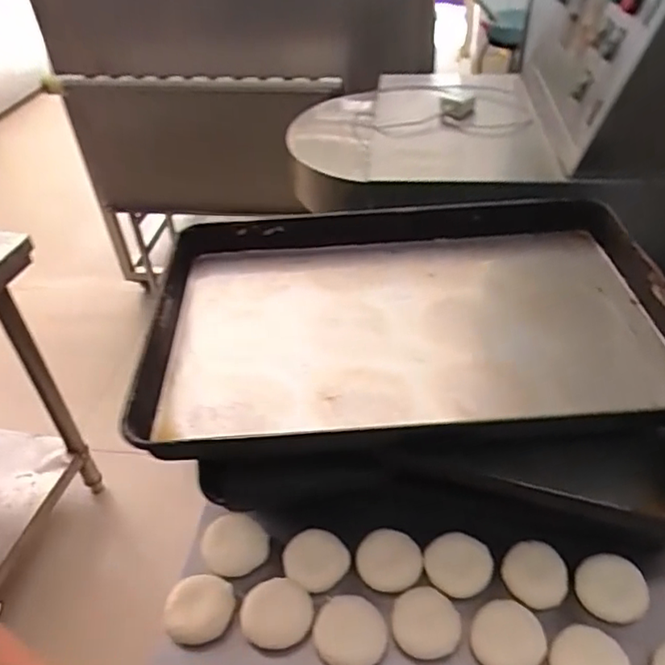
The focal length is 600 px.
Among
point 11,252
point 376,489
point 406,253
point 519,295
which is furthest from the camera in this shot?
point 11,252

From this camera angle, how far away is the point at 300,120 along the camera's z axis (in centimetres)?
117.4

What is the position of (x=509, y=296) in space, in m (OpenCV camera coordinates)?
(0.227, -0.046, 0.764)

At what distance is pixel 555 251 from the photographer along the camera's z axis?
83.2cm

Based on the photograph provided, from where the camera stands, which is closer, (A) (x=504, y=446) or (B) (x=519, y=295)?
(A) (x=504, y=446)

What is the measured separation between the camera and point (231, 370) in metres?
0.702

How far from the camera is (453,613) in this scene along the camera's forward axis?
0.571 m

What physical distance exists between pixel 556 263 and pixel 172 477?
1.211 metres

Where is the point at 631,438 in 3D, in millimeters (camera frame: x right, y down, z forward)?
(330, 118, 644)

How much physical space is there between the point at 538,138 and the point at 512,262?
32.9 centimetres

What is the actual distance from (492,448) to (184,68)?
4.770 feet

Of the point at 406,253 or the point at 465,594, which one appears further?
the point at 406,253

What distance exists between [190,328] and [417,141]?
0.618 meters

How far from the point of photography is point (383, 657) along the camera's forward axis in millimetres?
547

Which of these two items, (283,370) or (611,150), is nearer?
(283,370)

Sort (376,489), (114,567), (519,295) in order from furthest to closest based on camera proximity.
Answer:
(114,567) > (519,295) > (376,489)

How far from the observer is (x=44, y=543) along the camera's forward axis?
64.18 inches

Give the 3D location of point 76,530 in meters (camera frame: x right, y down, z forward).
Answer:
(-0.705, 0.547, 1.636)

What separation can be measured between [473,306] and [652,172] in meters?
0.397

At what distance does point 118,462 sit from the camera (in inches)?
64.38

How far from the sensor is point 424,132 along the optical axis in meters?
1.109

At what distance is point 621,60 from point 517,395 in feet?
1.779

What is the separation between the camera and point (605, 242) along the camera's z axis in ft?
2.572
